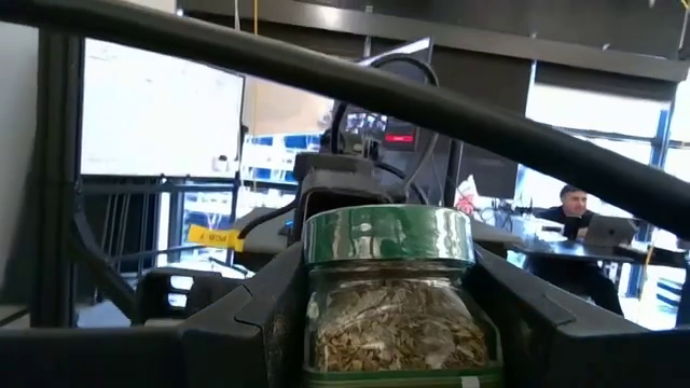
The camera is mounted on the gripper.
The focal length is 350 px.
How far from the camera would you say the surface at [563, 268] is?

~2.469 m.

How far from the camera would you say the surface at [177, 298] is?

~0.169 m.

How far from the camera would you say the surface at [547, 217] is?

~2.644 m.

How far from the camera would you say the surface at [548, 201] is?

~2.776 m.

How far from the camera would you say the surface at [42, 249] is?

~0.406 m.

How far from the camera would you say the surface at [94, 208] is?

~2.211 m.

